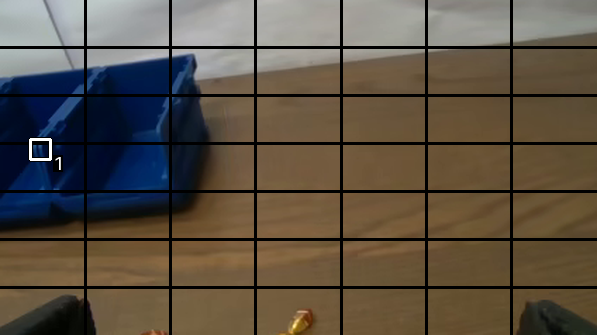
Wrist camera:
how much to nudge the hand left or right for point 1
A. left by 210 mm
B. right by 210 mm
A

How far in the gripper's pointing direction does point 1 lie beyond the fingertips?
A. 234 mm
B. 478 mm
A

